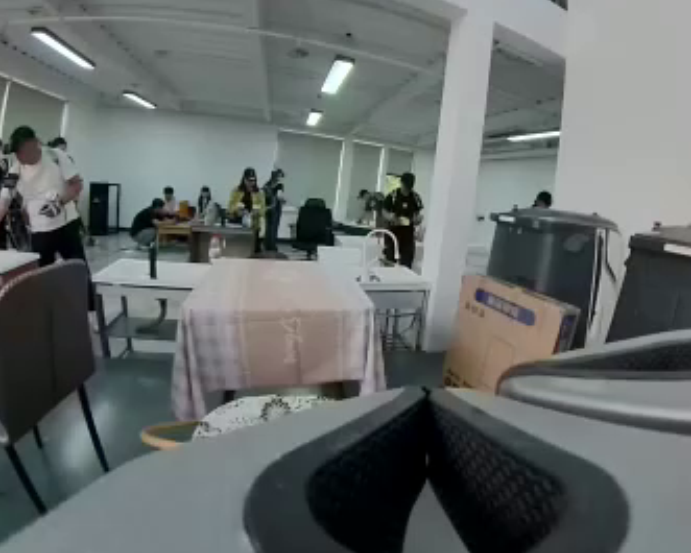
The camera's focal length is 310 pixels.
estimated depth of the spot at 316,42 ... 249 centimetres
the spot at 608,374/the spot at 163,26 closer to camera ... The spot at 608,374
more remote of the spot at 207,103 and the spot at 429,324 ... The spot at 207,103
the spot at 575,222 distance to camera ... 124 centimetres
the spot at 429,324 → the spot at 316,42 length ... 265 centimetres
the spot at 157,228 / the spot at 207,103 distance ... 228 centimetres
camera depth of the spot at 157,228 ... 523 centimetres
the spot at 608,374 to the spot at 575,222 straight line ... 157 centimetres
